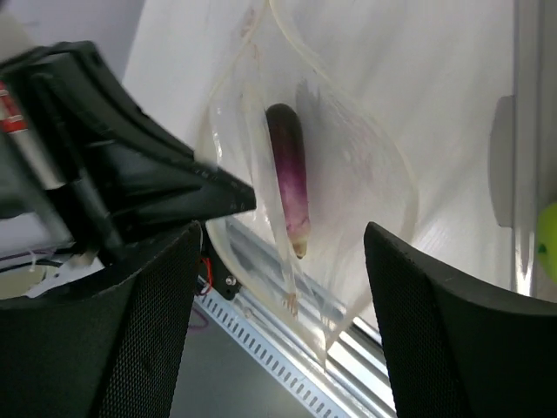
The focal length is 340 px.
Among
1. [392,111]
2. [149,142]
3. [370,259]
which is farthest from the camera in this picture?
[392,111]

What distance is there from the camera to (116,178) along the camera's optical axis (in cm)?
18.0

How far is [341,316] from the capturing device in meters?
0.41

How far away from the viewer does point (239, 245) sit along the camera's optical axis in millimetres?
460

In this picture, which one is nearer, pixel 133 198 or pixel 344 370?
pixel 133 198

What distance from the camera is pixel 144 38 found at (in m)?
0.52

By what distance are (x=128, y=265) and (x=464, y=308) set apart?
0.281ft

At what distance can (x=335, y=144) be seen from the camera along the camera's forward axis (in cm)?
38.5

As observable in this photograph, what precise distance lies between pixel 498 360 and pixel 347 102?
346mm

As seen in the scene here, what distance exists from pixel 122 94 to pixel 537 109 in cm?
32.5

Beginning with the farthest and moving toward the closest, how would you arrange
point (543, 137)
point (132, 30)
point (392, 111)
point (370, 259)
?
point (132, 30) → point (392, 111) → point (543, 137) → point (370, 259)

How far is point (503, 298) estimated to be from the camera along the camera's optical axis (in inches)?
2.77

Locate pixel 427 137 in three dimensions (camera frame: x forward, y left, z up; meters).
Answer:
(0.335, -0.144, 0.073)

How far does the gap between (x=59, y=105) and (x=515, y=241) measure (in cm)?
36.0

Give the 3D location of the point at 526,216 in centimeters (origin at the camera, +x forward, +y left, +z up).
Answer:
(30.2, -21.9, -0.5)

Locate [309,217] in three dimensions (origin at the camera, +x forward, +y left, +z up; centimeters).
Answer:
(41.2, -3.2, -0.7)

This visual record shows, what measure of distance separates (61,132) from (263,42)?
31.7cm

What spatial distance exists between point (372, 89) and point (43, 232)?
0.32 m

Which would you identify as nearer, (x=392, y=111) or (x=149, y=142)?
(x=149, y=142)

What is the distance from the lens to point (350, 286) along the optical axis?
0.40 meters

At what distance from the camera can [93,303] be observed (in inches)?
2.78

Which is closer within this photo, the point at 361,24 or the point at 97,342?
the point at 97,342

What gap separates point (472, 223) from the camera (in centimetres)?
32.5
